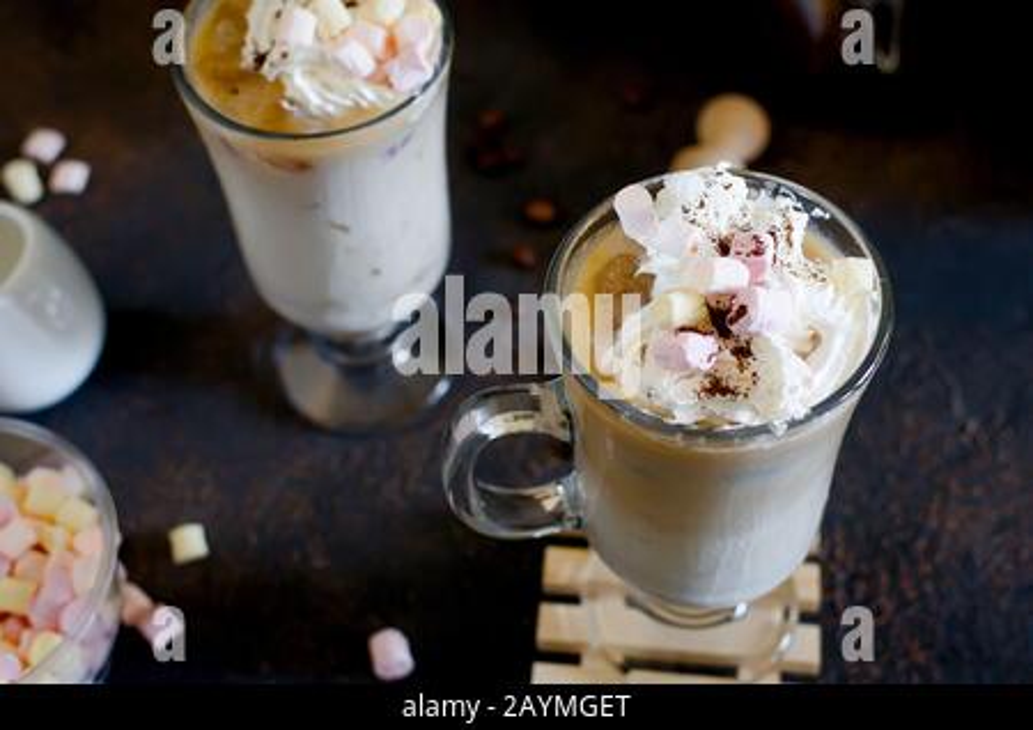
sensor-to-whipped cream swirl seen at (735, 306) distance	528 millimetres
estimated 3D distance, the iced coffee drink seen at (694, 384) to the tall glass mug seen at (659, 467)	29 millimetres
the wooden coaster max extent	82 millimetres
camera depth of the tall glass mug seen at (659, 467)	547 millimetres
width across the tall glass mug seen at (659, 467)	109 millimetres
